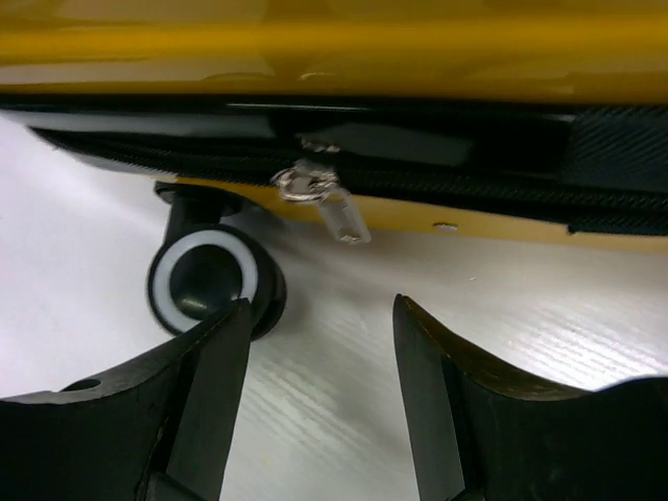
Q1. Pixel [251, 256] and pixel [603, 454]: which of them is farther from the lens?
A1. pixel [251, 256]

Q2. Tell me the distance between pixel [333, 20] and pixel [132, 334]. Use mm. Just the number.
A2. 226

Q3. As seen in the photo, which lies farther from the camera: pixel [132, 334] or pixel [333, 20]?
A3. pixel [132, 334]

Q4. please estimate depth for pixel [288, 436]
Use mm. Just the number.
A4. 201

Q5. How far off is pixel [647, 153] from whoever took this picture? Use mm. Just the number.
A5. 65

